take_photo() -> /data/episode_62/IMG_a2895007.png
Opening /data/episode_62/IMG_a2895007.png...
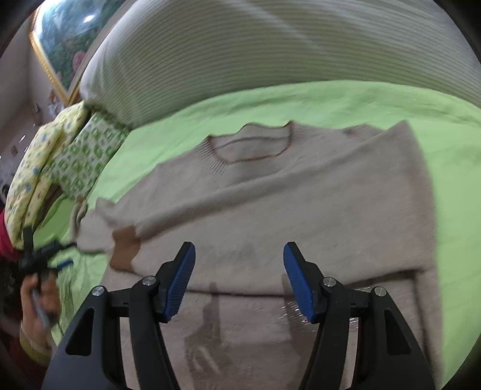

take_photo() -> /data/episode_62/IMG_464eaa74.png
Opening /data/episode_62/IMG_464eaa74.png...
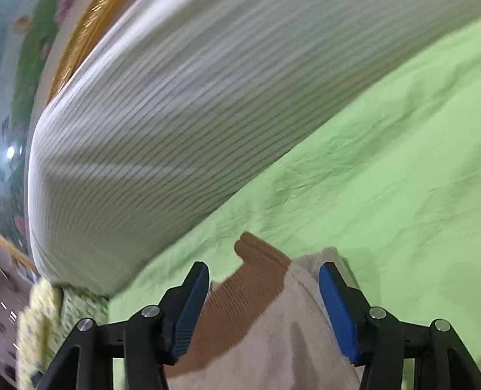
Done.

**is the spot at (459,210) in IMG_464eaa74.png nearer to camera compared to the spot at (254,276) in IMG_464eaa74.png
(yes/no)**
yes

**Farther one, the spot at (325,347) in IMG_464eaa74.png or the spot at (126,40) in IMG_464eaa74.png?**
It would be the spot at (126,40) in IMG_464eaa74.png.

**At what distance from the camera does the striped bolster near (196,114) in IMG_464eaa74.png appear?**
Approximately 9.7 in.

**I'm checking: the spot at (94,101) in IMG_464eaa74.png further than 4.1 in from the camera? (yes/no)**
yes

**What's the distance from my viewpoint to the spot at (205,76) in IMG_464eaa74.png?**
Close to 8.8 in.

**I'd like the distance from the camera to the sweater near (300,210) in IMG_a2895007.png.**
I'd estimate 6.5 in.

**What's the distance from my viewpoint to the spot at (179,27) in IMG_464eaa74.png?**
Its depth is about 7.6 in.

